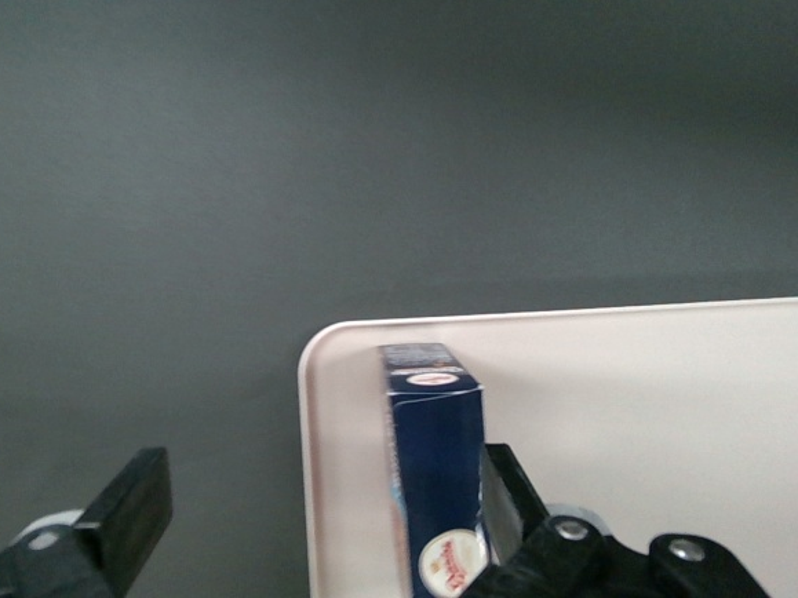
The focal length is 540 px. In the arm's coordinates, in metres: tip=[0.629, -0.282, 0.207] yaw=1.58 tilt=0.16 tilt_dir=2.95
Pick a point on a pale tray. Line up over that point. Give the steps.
Pale tray: at (660, 393)
Spot straight below the gripper: (332, 348)
Gap right in the picture ≈ 0.228 m
Gap up in the picture ≈ -0.035 m
Picture right, in the arm's axes = (cos(yaw), sin(yaw)) = (cos(1.58), sin(1.58)) = (-0.009, 1.000)
Picture up, in the arm's axes = (-sin(yaw), cos(yaw)) = (-1.000, -0.009)
Move = gap right × picture right + gap up × picture up = 0.228 × (-0.009, 1.000) + (-0.035) × (-1.000, -0.009) = (0.033, 0.228) m
Target = tip + move = (0.629, -0.282) + (0.033, 0.228) = (0.662, -0.054) m
Distance to move = √(0.033² + 0.228²) = 0.230 m
Lined up to begin with (within 0.02 m)? 0.230 ≥ 0.02, so no
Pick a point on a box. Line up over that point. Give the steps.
Box: at (437, 481)
Spot straight below the gripper: (332, 348)
Gap right in the picture ≈ 0.050 m
Gap up in the picture ≈ -0.042 m
Picture right, in the arm's axes = (cos(yaw), sin(yaw)) = (cos(1.58), sin(1.58)) = (-0.009, 1.000)
Picture up, in the arm's axes = (-sin(yaw), cos(yaw)) = (-1.000, -0.009)
Move = gap right × picture right + gap up × picture up = 0.050 × (-0.009, 1.000) + (-0.042) × (-1.000, -0.009) = (0.042, 0.050) m
Target = tip + move = (0.629, -0.282) + (0.042, 0.050) = (0.671, -0.232) m
Distance to move = √(0.042² + 0.050²) = 0.065 m
Lined up to begin with (within 0.02 m)? 0.065 ≥ 0.02, so no
